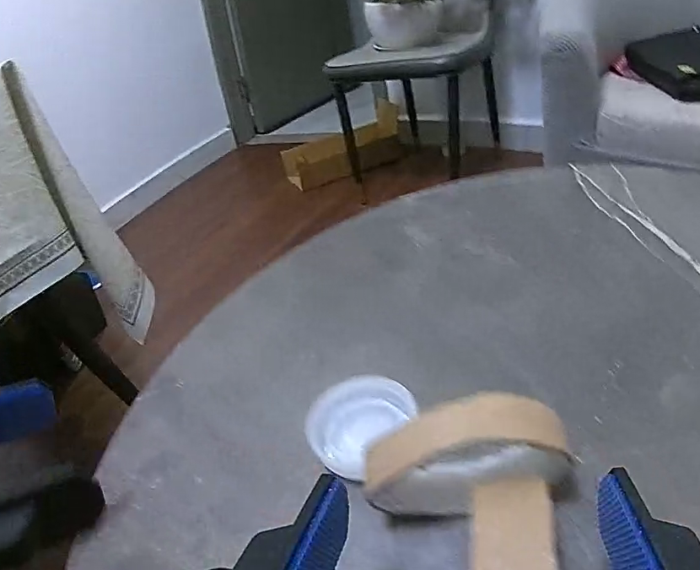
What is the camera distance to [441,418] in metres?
0.141

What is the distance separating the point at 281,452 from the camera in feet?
0.623

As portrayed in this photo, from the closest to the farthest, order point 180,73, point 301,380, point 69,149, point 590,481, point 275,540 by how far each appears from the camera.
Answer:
1. point 275,540
2. point 590,481
3. point 301,380
4. point 69,149
5. point 180,73

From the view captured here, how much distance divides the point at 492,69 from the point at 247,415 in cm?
163.8

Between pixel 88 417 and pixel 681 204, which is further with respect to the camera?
pixel 88 417

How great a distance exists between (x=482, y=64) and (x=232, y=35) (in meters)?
1.324

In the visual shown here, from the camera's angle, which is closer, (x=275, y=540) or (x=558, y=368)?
(x=275, y=540)

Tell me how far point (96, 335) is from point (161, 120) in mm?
1116

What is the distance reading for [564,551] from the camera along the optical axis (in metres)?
0.129

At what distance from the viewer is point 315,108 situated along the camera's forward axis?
2.668 metres

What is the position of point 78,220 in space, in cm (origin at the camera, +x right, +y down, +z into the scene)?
(-36.0, -9.0, 61.0)

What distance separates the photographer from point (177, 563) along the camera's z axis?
6.26 inches

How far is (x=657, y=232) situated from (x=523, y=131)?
4.935 ft

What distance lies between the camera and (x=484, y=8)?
52.25 inches

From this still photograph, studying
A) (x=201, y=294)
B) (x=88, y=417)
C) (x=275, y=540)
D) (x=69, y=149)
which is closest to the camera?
(x=275, y=540)

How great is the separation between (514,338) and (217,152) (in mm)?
2346

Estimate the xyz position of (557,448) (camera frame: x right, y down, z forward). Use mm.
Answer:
(57, 46, 131)

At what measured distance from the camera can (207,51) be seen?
84.98 inches

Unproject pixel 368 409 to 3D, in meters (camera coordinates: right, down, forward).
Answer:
(0.006, 0.046, 0.187)

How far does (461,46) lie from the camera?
4.072ft

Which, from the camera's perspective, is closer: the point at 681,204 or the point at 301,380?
the point at 301,380

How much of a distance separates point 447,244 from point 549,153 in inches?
31.87

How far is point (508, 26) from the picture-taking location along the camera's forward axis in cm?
145.3
